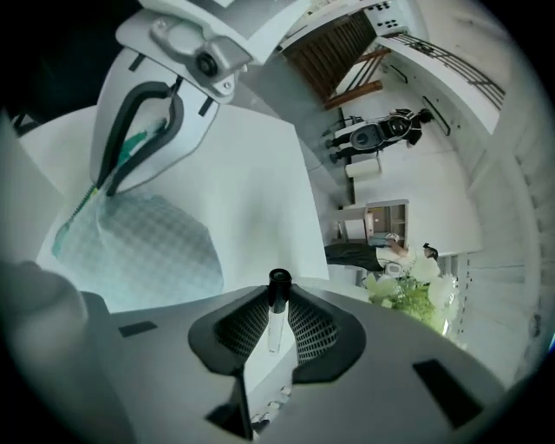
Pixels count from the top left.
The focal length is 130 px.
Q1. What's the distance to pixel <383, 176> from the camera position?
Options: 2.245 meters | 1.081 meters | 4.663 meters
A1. 2.245 meters

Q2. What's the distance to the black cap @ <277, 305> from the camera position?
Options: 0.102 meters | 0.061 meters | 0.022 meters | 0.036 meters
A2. 0.102 meters

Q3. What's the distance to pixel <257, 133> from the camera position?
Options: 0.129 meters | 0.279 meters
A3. 0.279 meters

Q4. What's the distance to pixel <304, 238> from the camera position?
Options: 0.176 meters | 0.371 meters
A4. 0.371 meters

